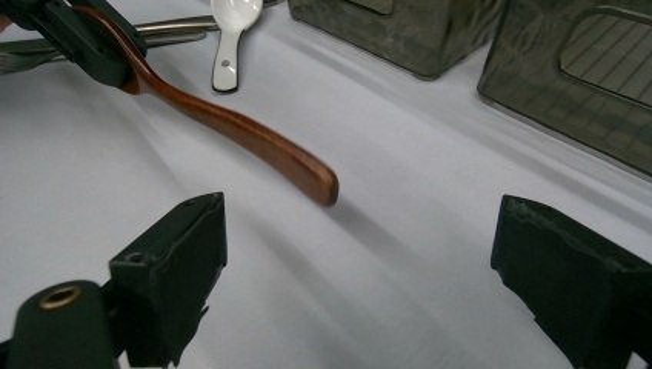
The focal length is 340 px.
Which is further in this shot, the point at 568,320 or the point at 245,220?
the point at 245,220

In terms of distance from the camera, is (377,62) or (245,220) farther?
(377,62)

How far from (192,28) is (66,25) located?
130 millimetres

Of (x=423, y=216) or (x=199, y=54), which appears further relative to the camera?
(x=199, y=54)

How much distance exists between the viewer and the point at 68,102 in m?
0.231

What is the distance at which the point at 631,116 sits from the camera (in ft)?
0.480

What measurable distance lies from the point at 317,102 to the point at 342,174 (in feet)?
0.203

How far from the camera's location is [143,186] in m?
0.176

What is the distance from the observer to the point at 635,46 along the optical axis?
0.720 feet

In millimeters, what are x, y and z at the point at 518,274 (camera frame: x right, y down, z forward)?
(48, 23, 83)

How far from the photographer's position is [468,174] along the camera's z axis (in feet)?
0.542

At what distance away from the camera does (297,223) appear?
0.154m

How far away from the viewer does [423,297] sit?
0.423ft

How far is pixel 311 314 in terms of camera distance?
127mm

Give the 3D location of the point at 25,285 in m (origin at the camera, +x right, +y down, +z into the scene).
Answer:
(-0.130, 0.044, 0.144)

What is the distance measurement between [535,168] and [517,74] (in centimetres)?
5.0

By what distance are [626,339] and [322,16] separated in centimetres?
25.3
